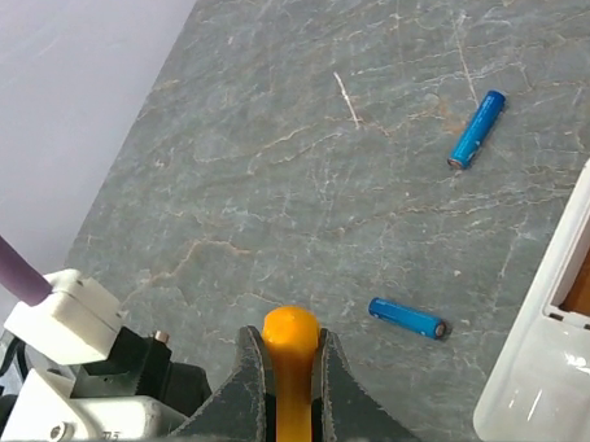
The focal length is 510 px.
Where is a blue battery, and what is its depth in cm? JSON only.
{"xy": [475, 135], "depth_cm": 26.3}
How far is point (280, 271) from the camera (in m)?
0.342
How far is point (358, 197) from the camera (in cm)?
31.6
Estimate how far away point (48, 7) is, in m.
0.600
